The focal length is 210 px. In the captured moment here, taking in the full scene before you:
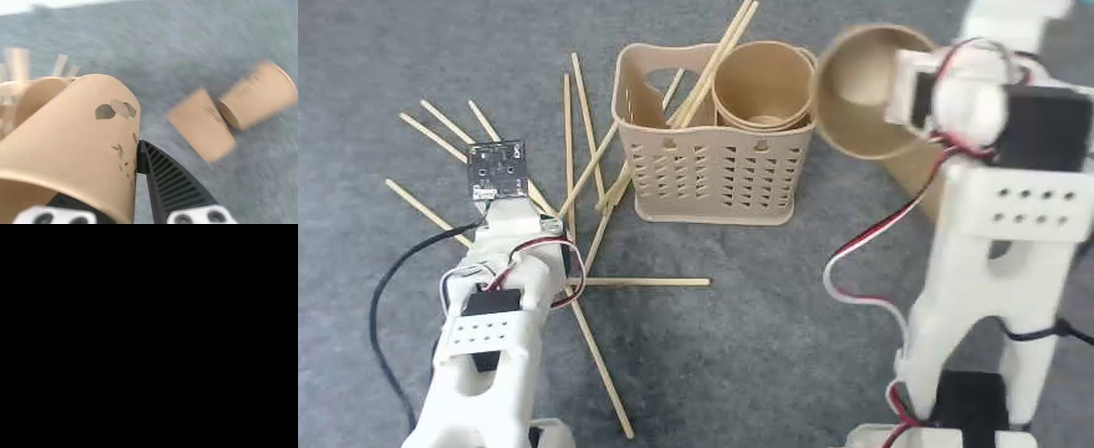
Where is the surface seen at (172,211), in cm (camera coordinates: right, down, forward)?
(0.7, 3.8, 8.1)

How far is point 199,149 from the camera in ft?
0.986

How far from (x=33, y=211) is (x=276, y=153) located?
0.343m

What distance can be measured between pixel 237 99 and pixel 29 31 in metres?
0.405

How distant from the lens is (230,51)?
373mm

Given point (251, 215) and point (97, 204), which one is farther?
point (251, 215)

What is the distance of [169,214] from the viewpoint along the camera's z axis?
0.079 m

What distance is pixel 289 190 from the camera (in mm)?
310

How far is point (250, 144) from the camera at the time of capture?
0.330 m

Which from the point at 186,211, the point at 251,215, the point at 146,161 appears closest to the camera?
the point at 186,211

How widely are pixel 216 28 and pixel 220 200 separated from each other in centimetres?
29.3

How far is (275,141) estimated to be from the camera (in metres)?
0.329

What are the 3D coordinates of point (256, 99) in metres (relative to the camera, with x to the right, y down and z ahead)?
(0.143, -0.017, 0.293)

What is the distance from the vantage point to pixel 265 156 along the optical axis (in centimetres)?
32.4

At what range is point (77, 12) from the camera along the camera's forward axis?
0.418 m

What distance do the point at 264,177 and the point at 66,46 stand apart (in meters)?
0.408

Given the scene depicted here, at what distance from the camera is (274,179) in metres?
0.315

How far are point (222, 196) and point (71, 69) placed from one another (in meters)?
0.333

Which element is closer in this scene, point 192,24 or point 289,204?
point 289,204

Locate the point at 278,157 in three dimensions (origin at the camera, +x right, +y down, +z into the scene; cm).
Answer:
(19.1, 6.9, 32.3)

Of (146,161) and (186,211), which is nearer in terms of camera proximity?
(186,211)

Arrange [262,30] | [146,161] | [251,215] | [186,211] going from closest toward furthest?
[186,211] → [146,161] → [251,215] → [262,30]

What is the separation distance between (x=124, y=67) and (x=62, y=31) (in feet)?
0.480
